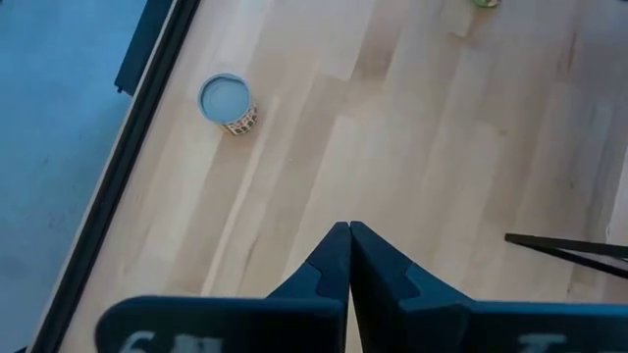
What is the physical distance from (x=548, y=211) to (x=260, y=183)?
40.4cm

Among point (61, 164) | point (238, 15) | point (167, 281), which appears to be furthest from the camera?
point (61, 164)

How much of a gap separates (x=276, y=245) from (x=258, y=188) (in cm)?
8.1

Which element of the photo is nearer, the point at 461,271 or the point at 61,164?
the point at 461,271

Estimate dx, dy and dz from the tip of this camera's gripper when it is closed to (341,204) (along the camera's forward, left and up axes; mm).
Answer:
(326, -24, -15)

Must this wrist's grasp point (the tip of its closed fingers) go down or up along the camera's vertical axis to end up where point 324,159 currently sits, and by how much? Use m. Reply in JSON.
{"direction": "up", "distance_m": 0.047}

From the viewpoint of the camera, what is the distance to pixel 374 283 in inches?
2.86

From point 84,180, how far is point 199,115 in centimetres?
111.9

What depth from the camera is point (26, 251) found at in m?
1.223

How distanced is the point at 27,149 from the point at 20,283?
52.6 cm

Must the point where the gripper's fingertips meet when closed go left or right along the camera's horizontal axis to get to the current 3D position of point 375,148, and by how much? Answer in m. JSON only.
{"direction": "right", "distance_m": 0.071}

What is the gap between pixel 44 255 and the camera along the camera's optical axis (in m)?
1.222

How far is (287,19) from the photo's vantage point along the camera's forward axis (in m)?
0.461

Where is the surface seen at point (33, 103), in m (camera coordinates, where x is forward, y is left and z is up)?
(1.287, 1.159, 0.313)

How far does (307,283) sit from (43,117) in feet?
5.486

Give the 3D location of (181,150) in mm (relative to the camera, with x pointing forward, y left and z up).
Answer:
(437, 187, 40)

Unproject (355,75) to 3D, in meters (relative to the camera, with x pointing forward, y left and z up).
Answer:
(0.455, -0.056, 0.149)

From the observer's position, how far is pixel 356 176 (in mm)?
440

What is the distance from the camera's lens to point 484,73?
0.460 meters

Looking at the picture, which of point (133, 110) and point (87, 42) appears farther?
point (87, 42)

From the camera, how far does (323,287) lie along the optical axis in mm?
62

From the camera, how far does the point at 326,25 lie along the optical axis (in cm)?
46.2

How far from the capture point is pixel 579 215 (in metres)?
0.442

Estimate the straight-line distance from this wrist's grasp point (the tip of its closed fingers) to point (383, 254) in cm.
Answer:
3.2

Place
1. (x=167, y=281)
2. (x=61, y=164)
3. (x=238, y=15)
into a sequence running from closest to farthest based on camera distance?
(x=167, y=281)
(x=238, y=15)
(x=61, y=164)

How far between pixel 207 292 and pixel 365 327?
38.8 centimetres
